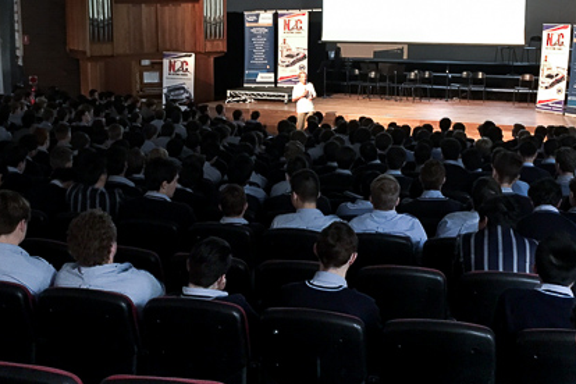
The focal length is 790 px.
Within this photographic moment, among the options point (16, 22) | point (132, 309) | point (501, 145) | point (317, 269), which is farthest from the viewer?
point (16, 22)

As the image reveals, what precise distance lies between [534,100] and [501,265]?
45.5 feet

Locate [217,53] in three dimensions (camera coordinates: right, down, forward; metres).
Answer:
(-1.60, -3.15, 17.79)

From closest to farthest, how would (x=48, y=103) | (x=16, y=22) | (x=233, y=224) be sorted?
(x=233, y=224), (x=48, y=103), (x=16, y=22)

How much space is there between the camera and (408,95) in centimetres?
1841

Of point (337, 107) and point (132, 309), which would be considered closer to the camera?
point (132, 309)

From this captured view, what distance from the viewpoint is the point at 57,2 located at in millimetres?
15880

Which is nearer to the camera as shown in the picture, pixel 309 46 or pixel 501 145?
pixel 501 145

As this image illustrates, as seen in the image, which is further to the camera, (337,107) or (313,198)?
(337,107)

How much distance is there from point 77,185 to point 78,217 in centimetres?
218

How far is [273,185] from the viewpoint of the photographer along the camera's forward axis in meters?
6.85

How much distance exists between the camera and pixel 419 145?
765 centimetres

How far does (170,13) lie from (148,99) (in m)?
2.00

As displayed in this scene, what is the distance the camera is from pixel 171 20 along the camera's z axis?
55.7 ft

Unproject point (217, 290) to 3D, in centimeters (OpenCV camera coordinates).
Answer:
(-30, 41, 334)

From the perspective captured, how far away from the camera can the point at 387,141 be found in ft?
26.8

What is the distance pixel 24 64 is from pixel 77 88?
1340 millimetres

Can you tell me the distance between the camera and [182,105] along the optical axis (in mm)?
15879

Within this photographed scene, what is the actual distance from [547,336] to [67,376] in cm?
171

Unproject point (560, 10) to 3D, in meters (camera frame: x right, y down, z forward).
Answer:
(6.48, -4.33, 18.93)

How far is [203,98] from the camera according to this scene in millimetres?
18059

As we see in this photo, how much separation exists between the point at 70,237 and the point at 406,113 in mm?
12395

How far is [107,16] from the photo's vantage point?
1580 centimetres
